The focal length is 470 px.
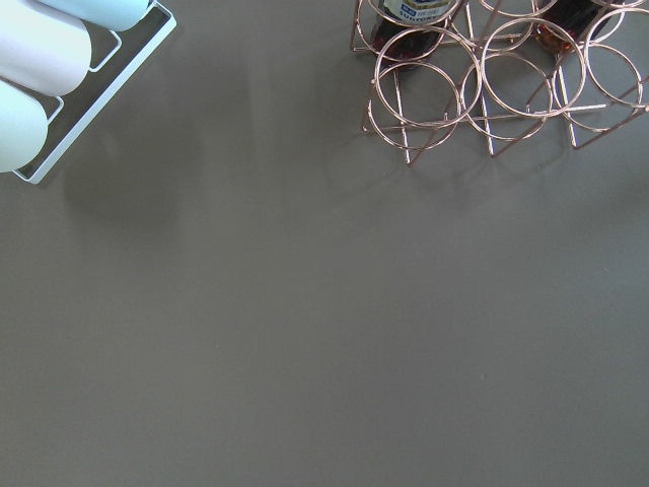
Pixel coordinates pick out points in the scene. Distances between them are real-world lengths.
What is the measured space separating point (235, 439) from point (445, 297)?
0.25 metres

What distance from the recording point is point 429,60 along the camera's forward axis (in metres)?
0.51

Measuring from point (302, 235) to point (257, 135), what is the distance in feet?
0.38

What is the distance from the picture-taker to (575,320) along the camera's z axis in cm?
47.9

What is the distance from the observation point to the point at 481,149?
1.627 ft

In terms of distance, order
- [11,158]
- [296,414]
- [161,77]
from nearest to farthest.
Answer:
[11,158] → [296,414] → [161,77]

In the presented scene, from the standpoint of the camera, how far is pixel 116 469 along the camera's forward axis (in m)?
0.45

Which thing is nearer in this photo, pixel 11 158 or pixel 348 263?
pixel 11 158

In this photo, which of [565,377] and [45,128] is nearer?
[45,128]

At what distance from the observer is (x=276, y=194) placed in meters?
0.49

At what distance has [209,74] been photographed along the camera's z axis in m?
0.50

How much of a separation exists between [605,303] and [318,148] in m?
0.34

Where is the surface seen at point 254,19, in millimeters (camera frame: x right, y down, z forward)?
(-76, -242, 504)

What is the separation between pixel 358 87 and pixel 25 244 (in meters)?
0.38

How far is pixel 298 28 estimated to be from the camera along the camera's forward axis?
505 millimetres

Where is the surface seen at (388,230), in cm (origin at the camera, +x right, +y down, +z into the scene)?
(6.6, -1.6, 48.4)

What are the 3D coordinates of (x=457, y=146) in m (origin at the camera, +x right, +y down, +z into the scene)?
(0.139, -0.105, 0.496)

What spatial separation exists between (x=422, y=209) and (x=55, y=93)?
35.6cm

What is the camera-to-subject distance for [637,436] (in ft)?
1.54

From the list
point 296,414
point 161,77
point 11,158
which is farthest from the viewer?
point 161,77

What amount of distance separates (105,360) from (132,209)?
0.15 meters

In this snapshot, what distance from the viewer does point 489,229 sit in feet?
1.60
